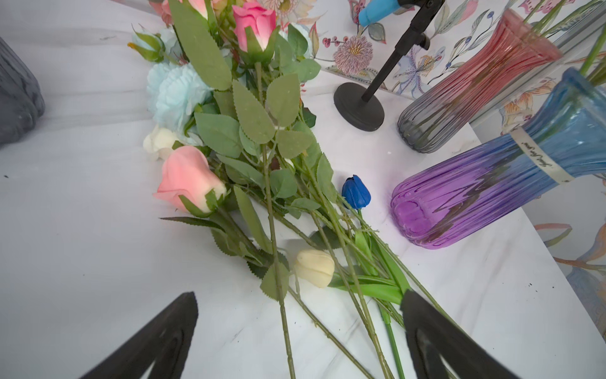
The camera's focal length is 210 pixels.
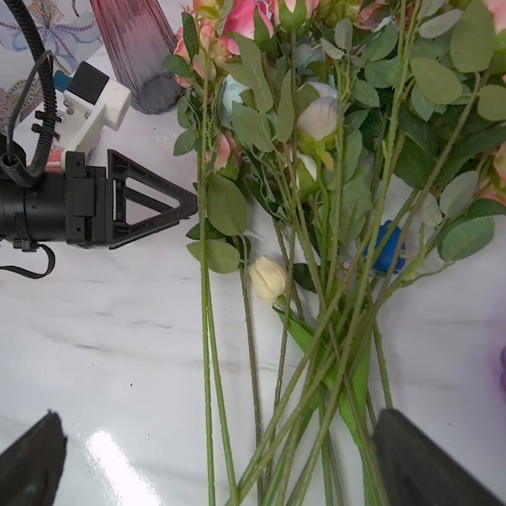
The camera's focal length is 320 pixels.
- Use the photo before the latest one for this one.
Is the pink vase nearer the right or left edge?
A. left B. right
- B
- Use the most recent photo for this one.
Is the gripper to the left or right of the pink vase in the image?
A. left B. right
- B
